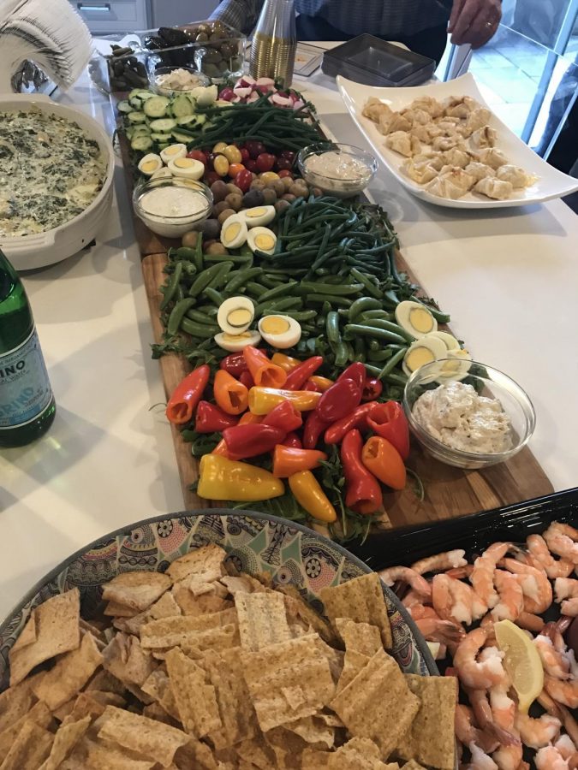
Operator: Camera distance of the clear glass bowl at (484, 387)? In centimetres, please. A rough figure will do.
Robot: 82 cm
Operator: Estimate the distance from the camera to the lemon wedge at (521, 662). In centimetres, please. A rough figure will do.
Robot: 64 cm
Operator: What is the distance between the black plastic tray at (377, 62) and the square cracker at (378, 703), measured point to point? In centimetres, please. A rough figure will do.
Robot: 109 cm
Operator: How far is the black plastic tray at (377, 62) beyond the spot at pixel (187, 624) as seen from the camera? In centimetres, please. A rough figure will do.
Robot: 79 cm
